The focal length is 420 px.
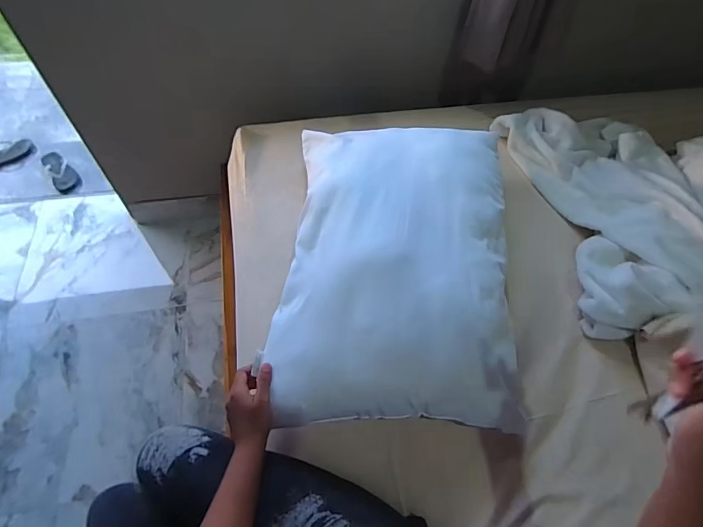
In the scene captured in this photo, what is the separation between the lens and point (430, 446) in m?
0.623

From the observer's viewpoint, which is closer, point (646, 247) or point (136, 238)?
point (646, 247)

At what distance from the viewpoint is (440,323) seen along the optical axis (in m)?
0.577

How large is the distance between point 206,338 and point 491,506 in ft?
3.045

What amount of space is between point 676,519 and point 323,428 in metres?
0.458

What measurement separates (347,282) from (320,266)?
5.8 cm

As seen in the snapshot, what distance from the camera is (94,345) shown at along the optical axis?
1.254 m

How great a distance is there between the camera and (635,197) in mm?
767

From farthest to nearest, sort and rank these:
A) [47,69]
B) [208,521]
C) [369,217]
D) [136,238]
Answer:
[136,238]
[47,69]
[369,217]
[208,521]

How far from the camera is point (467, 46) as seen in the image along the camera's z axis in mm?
993

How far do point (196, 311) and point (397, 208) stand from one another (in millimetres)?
859

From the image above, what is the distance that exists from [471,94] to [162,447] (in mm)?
1188

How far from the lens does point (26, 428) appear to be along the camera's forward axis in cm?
113.1

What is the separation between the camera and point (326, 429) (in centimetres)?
65.2

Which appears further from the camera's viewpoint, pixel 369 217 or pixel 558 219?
pixel 558 219

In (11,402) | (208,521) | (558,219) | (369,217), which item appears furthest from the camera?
(11,402)

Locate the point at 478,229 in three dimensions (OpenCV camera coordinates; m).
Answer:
(0.209, -0.056, 0.682)

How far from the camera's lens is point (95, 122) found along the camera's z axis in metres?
1.193

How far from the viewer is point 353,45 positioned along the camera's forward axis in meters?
1.192

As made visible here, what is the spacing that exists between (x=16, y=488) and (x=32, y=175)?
1.091 m

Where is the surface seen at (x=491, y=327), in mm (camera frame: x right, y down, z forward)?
(200, 92, 590)

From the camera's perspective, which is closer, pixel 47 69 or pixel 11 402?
pixel 47 69

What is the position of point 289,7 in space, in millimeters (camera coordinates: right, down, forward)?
(-160, -673, 1140)
